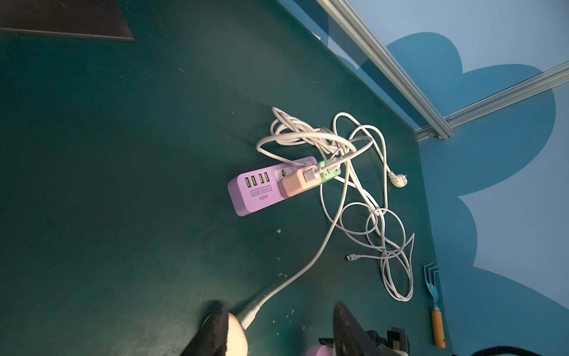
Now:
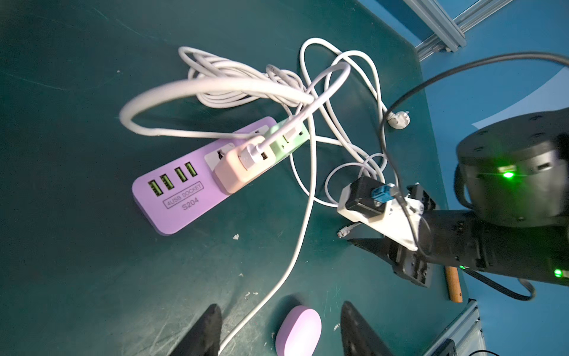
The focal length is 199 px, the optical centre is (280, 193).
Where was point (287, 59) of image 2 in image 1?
[325, 122]
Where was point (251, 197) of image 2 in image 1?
[291, 207]
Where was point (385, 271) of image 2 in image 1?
[379, 295]
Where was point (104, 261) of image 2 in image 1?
[206, 220]
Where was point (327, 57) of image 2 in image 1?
[351, 126]
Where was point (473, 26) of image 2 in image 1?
[458, 125]
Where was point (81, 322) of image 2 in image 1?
[188, 254]
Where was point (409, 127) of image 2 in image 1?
[407, 187]
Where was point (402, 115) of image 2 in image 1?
[401, 177]
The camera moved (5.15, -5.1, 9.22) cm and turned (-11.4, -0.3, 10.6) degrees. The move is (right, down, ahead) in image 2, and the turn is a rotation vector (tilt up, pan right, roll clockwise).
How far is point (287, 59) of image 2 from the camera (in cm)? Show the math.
Same point in image 1: (325, 122)
Lens distortion: small, but non-square pixels can throw off triangulation
Depth ≈ 29.4 cm
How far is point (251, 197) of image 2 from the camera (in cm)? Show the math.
Same point in image 1: (291, 207)
Lens distortion: small
With the camera's turn undone = (291, 207) rotated by (11.4, 0.3, -10.6) degrees = (291, 165)
Shift in x = 291 - 251 = 40 px
Pixels from centre = 291 - 280 = 11 px
Depth = (focal length × move right - pixels from centre × move ahead) / shift = (199 × 5.15 - 11 × 9.22) / 40 = (1024.85 - 101.42) / 40 = 923.43 / 40 = 23.1 cm
